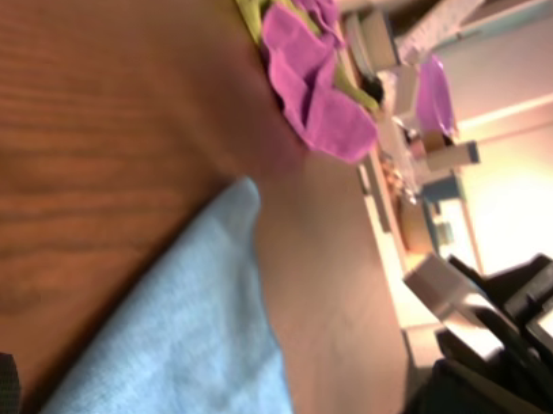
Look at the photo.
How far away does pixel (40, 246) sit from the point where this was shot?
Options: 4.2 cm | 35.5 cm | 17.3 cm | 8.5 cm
17.3 cm
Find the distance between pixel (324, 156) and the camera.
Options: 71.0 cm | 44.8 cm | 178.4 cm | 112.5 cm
71.0 cm
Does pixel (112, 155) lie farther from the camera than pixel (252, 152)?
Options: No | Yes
No
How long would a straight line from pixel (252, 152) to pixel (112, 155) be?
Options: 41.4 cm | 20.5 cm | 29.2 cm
20.5 cm
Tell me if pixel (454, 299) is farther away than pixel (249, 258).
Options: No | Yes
No
